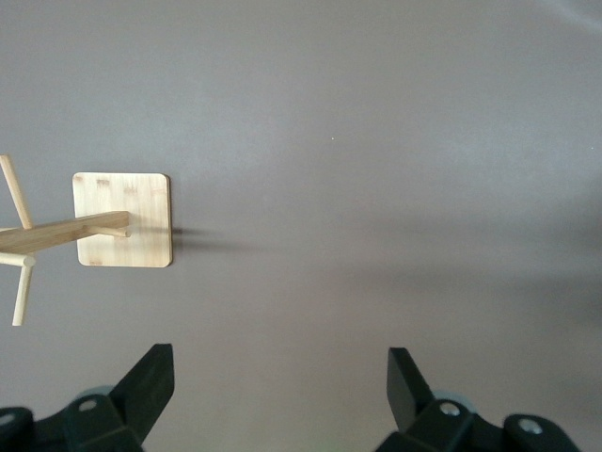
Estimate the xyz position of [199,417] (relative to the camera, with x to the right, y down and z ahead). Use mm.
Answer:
(-194, 350, 675)

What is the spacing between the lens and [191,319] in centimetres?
64.8

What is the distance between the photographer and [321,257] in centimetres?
63.1

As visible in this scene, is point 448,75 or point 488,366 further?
point 488,366

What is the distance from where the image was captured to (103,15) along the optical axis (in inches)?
22.74

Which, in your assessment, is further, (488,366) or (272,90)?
(488,366)

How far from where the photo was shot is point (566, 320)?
64.4 centimetres

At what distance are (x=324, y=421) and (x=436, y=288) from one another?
322mm

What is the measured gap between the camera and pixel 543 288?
2.086ft

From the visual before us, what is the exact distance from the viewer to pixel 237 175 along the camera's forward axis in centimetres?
61.2

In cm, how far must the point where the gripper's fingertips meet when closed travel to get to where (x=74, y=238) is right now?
41.3

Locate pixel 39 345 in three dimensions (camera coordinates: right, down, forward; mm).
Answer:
(-480, 209, 657)

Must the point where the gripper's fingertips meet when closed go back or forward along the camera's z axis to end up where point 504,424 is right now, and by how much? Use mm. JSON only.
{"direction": "back", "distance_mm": 60}

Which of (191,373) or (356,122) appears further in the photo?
(191,373)

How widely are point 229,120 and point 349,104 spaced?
0.198 meters

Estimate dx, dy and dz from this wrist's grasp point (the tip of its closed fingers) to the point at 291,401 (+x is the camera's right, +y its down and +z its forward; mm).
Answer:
(-13, 254, 505)

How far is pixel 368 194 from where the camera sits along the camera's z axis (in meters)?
0.615

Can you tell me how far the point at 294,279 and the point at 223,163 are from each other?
0.232m

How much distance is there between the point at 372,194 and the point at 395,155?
0.241 feet

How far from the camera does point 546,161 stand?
60.6 centimetres

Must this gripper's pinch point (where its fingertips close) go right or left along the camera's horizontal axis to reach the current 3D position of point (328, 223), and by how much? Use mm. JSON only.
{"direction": "right", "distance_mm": 52}

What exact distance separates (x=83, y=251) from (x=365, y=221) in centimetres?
48.9

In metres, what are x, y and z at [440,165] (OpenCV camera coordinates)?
(0.229, -0.108, 0.608)

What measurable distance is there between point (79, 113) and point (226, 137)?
0.247 metres

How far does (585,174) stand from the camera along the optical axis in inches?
23.97
